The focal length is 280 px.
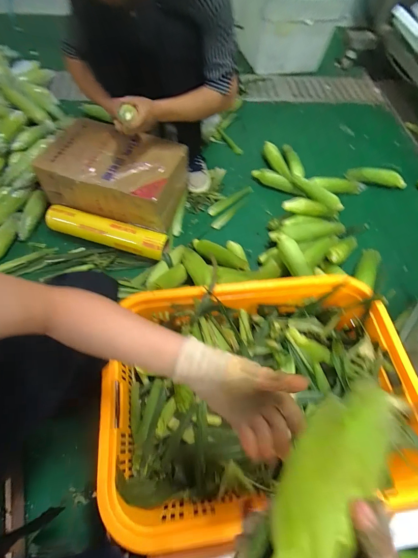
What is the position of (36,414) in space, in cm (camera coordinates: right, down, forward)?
(-40.3, 31.5, 65.3)

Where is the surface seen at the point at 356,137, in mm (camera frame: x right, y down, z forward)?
(787, -754, 1535)

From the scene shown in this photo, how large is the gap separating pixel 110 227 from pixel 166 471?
722mm

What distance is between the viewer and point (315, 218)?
1.02 m

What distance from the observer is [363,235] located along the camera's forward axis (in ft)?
3.75

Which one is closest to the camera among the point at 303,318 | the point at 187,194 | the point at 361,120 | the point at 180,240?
the point at 303,318

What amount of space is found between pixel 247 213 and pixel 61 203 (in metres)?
0.70

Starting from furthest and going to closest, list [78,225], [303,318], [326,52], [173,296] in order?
[326,52] → [78,225] → [303,318] → [173,296]

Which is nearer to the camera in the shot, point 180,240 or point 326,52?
point 180,240

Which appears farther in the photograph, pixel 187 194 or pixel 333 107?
pixel 333 107

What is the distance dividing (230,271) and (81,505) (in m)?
0.71

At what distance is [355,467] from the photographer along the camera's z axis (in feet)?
0.67

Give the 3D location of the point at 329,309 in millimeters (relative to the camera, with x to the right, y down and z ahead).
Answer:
(295, 75, 695)

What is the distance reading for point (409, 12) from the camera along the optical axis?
1490mm

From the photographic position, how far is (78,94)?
1.35 m

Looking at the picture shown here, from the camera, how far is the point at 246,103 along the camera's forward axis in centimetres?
154.8

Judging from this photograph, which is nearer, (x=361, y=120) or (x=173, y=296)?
(x=173, y=296)

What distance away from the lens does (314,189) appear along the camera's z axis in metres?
1.19

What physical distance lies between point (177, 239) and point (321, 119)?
1118mm

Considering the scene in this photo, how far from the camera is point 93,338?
347 millimetres

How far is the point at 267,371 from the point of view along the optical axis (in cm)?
32.3

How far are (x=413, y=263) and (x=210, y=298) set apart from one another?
0.87 metres

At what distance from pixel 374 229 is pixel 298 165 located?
0.41 metres
